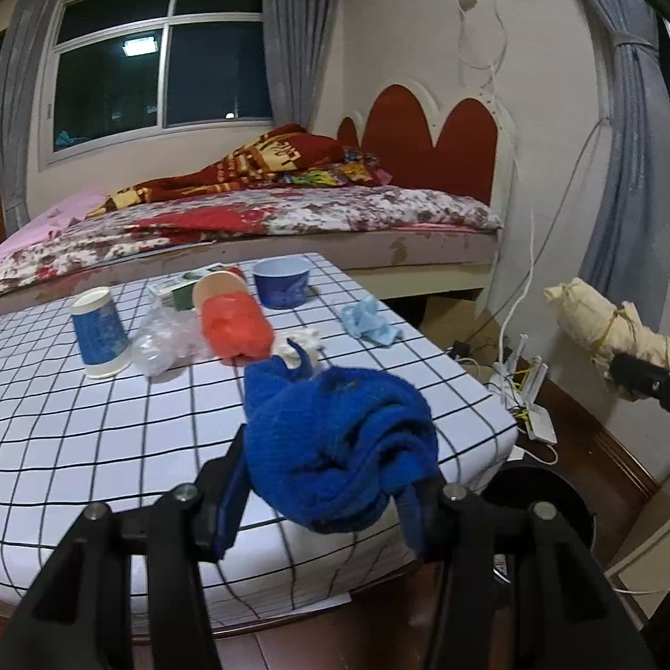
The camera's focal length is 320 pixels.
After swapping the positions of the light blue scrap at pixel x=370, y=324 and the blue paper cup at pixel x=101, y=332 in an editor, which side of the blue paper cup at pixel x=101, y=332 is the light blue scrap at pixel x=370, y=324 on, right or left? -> left
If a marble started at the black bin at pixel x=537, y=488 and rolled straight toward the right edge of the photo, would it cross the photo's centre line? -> no
